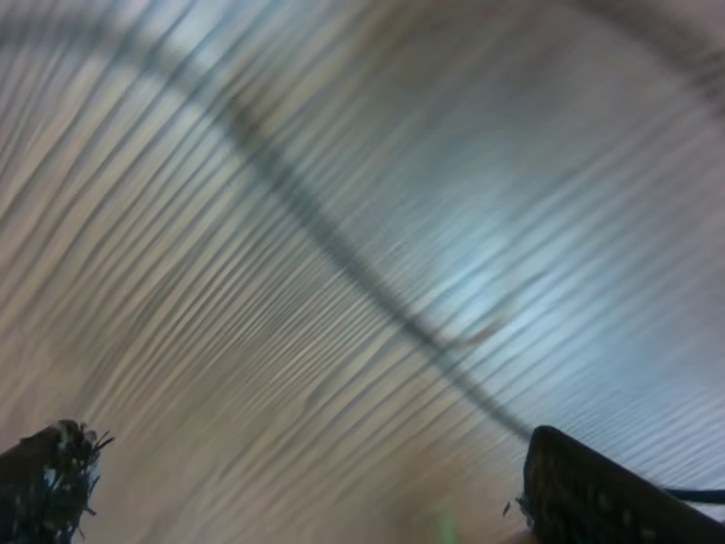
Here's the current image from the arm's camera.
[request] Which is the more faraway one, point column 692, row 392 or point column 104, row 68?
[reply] point column 692, row 392
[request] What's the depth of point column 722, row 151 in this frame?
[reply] 19.8 cm
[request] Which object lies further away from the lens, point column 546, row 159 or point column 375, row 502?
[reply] point column 375, row 502
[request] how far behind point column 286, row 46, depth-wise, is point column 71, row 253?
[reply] 3.4 cm
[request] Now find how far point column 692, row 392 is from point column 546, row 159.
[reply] 15.8 cm
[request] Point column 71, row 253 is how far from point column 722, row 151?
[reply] 26.4 cm
